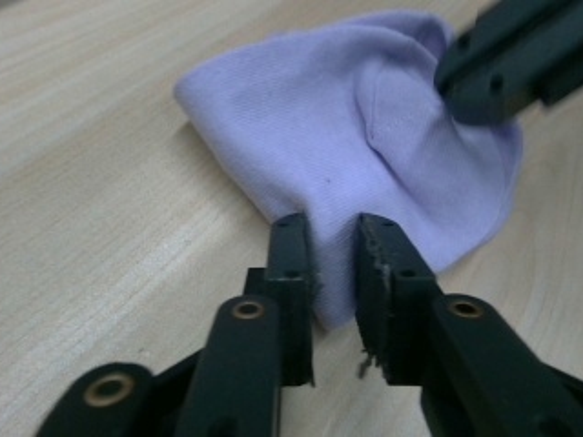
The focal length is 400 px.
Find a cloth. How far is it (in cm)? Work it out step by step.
Pixel: (330, 133)
Endpoints: (294, 31), (446, 267)
Span in the image = √((446 − 294)² + (267 − 31)²) = 281 px
Real span ≈ 7.5 cm
Depth = focal length × real span ÷ span in the image = 400 × 7.5 ÷ 281 = 10.7 cm
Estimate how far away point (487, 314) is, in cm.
6.1
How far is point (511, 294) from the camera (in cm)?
12.9
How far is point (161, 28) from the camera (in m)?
0.145
